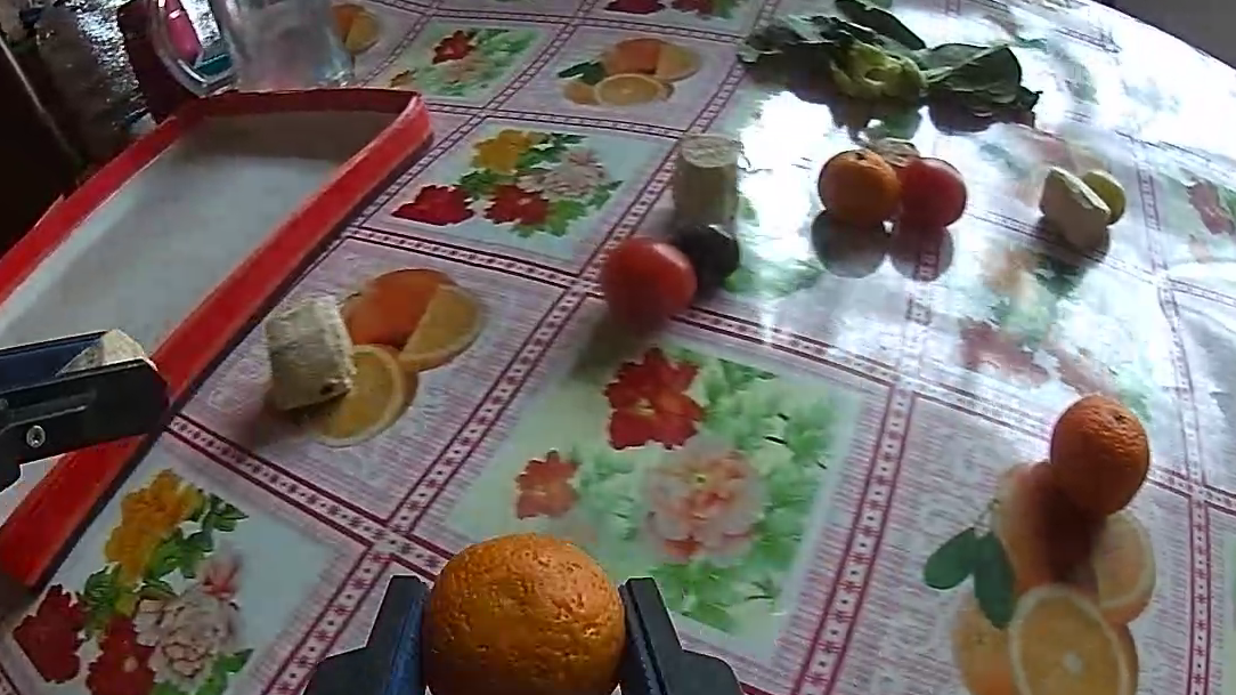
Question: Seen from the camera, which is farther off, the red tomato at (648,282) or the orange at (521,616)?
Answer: The red tomato

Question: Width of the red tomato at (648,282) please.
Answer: Roughly 3.0 cm

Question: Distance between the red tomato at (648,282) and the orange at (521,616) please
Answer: Roughly 15.1 cm

